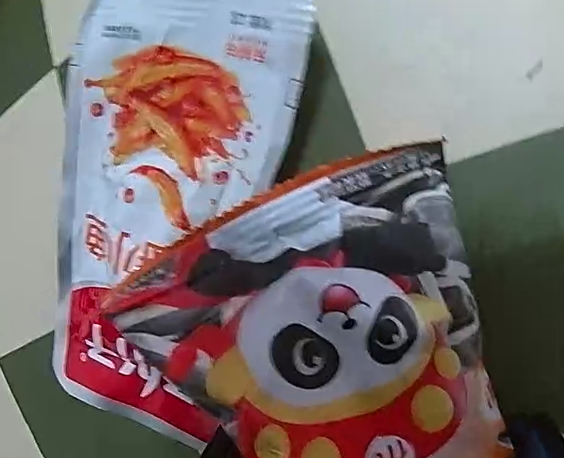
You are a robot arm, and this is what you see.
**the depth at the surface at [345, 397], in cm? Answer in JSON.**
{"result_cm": 7.6}

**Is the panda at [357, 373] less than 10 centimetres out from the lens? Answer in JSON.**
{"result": true}

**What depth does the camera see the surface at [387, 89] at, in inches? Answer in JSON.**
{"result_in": 4.1}

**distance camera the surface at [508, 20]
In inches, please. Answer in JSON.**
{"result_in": 3.6}

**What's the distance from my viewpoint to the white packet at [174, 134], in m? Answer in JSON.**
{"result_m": 0.115}

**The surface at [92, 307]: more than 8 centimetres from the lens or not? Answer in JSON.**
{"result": true}

